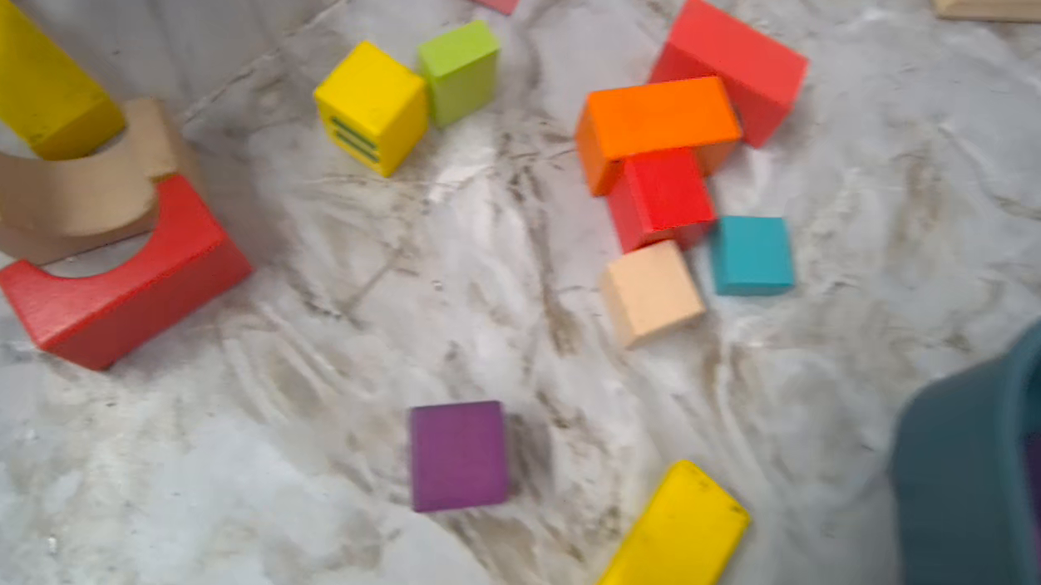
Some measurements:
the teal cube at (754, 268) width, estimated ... 3 cm
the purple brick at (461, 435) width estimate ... 3 cm
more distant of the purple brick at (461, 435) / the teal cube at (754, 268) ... The teal cube
